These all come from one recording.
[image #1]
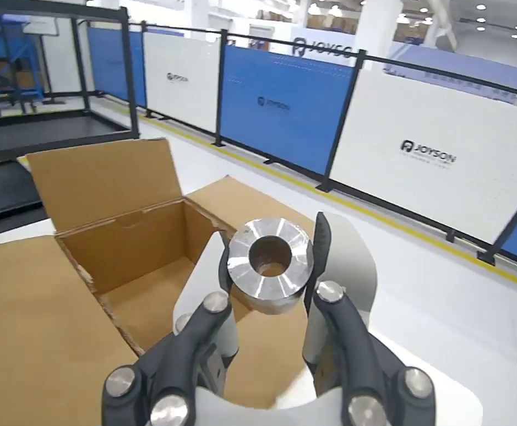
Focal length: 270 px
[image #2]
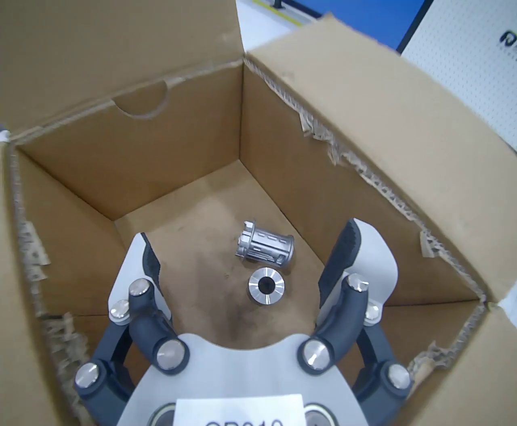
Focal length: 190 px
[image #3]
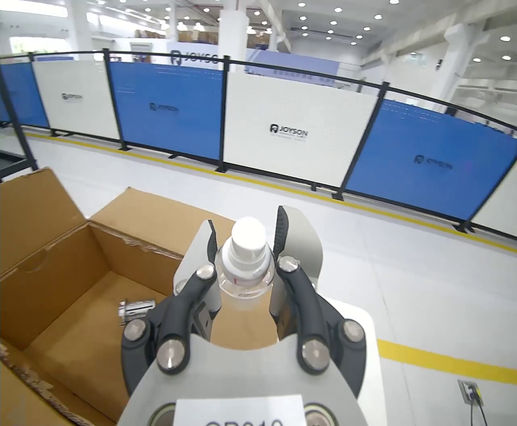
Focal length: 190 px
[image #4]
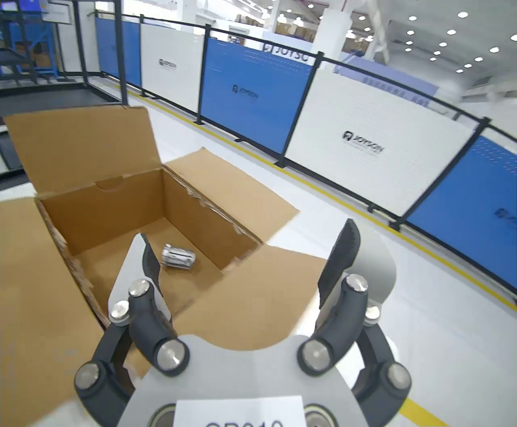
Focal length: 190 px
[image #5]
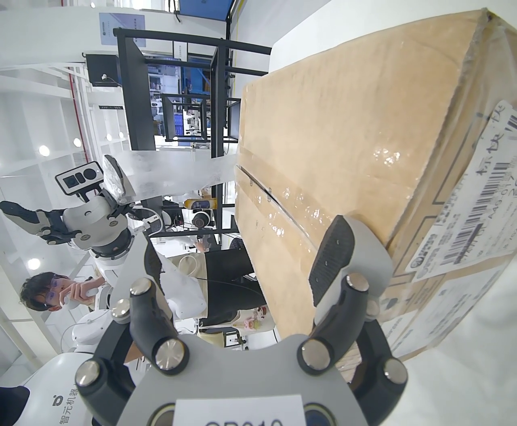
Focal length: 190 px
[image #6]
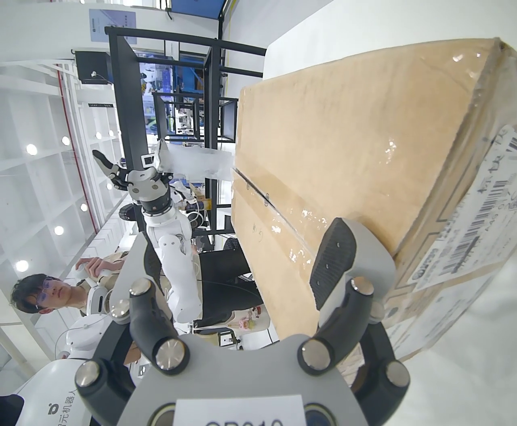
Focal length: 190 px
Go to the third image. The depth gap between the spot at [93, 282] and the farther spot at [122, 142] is 203 cm.
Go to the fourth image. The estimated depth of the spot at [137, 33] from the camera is 247 cm.
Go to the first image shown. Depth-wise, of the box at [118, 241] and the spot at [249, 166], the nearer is the box at [118, 241].
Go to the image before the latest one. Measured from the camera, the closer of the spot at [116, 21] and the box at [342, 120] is the box at [342, 120].
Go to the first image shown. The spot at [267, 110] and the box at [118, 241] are 238 cm apart.
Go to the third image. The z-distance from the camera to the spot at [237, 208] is 180 cm.
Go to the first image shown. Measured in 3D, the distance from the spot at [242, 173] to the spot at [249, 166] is 24 cm.
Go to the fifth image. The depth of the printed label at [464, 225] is 8 cm.
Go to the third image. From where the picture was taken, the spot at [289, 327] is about 8 cm away.
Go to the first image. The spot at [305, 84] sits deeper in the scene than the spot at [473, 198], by 46 cm.
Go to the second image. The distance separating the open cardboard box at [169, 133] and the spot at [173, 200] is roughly 11 cm.
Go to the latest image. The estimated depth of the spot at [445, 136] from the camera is 7 cm.
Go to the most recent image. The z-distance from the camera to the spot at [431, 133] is 7 cm.
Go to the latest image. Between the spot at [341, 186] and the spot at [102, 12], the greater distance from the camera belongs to the spot at [102, 12].
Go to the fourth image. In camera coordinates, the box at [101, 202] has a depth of 38 cm.
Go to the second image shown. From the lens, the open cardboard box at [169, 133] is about 22 cm away.
